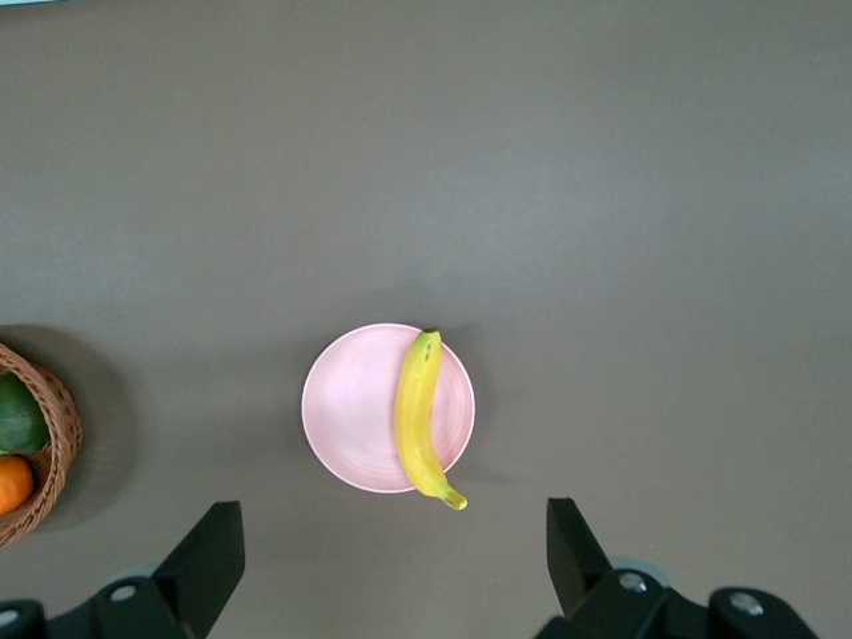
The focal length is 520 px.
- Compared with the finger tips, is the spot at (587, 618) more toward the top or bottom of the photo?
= bottom
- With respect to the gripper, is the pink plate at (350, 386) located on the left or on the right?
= left
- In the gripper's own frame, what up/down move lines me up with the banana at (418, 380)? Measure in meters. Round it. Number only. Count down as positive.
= 0.05
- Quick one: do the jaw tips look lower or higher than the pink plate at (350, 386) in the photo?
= lower
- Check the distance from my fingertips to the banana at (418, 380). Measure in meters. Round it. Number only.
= 0.39
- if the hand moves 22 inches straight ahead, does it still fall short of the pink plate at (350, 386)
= no
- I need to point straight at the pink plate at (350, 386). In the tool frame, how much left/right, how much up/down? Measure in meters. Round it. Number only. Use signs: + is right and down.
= [-0.08, 0.07]
